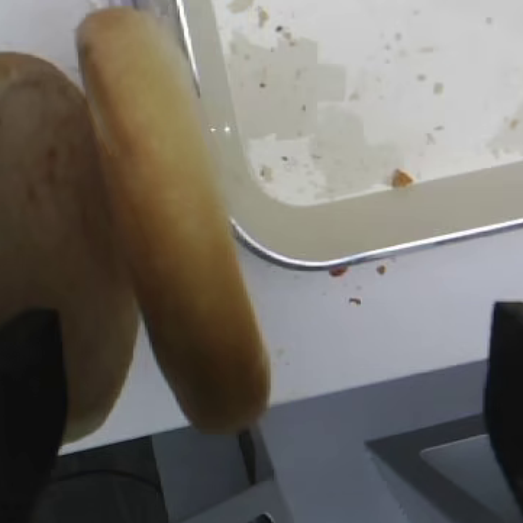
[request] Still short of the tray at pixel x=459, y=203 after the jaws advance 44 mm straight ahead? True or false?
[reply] true
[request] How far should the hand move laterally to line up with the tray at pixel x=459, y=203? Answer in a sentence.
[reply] The sideways correction needed to align the end effector with the tray at pixel x=459, y=203 is 55 mm to the right.
